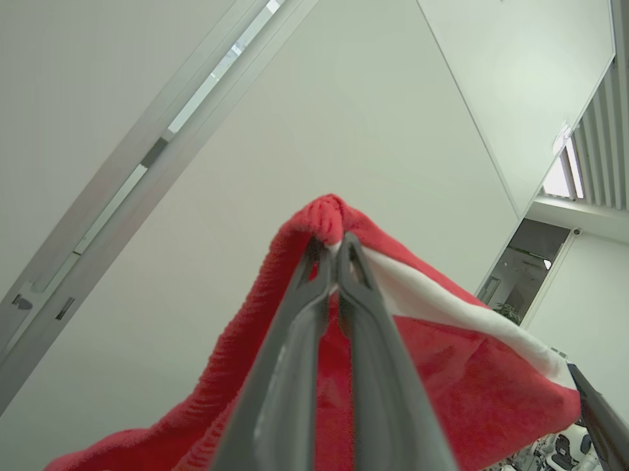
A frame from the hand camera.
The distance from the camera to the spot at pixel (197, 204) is 47.7 centimetres.
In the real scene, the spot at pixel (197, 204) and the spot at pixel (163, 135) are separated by 10.6 centimetres, point to point.
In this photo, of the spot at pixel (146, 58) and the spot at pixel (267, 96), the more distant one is the spot at pixel (267, 96).
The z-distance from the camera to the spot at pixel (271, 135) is 50.0 centimetres.
